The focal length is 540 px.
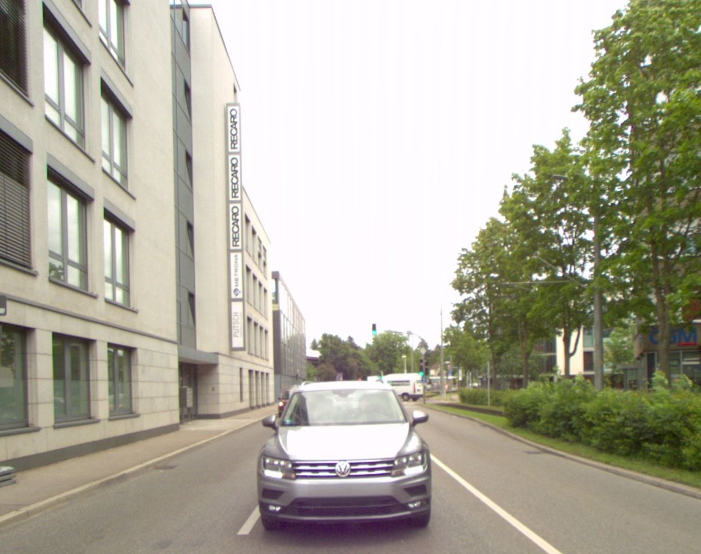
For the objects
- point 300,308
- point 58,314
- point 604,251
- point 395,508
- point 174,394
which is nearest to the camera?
point 395,508

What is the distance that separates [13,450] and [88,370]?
384 cm

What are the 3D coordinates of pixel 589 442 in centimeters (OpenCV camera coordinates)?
(543, 373, 1177)

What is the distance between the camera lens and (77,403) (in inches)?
483

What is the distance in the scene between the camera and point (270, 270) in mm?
47511

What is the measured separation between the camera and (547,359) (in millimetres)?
68664

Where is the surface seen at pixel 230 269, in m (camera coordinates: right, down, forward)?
(-6.62, -0.26, 30.18)

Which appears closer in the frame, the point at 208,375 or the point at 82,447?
the point at 82,447

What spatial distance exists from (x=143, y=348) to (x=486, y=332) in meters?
33.2

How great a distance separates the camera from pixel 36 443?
10148 millimetres

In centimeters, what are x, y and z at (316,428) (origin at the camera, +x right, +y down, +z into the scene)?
(-47, 210, 724)

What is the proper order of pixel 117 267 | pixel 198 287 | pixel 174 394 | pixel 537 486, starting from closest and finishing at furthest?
pixel 537 486, pixel 117 267, pixel 174 394, pixel 198 287

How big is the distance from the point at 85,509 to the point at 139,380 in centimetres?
863

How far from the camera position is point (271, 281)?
156 feet

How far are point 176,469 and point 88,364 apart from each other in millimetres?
3774

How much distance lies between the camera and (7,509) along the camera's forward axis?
23.1 feet

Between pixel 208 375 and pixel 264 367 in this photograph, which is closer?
pixel 208 375

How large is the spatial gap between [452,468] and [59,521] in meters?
7.13

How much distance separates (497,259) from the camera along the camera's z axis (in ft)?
111

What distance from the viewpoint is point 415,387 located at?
169ft

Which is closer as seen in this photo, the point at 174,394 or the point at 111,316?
the point at 111,316

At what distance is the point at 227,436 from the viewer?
18.3m

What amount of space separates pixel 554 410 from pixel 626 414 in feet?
10.3
